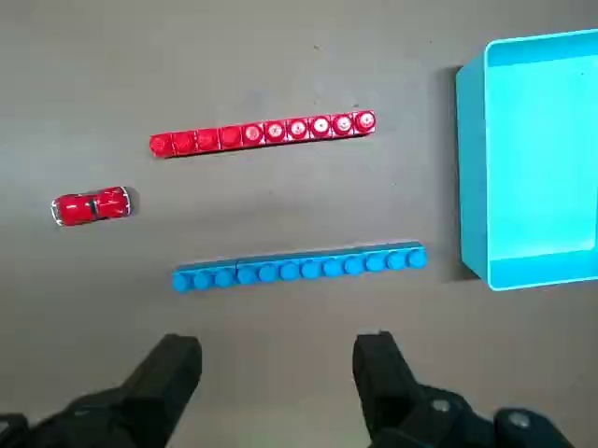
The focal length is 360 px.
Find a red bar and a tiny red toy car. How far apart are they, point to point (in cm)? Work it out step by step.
Red bar: pixel (348, 125), depth ~ 49.2 cm
Tiny red toy car: pixel (108, 203), depth ~ 52.5 cm
Offset in the image plane ~ 36.0 cm
Depth offset = 52.5 - 49.2 = 3.3 cm
Distance = sqrt(offset in the image plane**2 + depth offset**2) = sqrt(36.0**2 + 3.3**2) = 36.2 cm
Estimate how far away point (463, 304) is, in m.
0.598
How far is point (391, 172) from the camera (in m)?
0.556
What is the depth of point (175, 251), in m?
0.570
